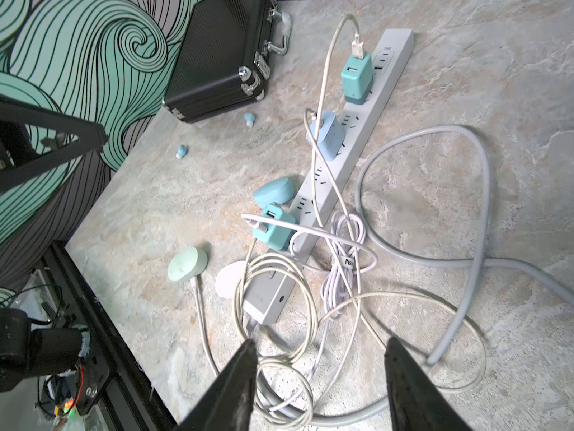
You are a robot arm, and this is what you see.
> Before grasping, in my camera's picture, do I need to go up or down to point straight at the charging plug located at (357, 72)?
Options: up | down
up
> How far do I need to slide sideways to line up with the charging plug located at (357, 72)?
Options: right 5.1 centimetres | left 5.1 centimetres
right 5.1 centimetres
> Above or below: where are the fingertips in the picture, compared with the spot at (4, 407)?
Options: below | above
above
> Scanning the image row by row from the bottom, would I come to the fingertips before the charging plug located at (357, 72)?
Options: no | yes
yes
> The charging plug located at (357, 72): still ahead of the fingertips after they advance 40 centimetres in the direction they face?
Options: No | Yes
No
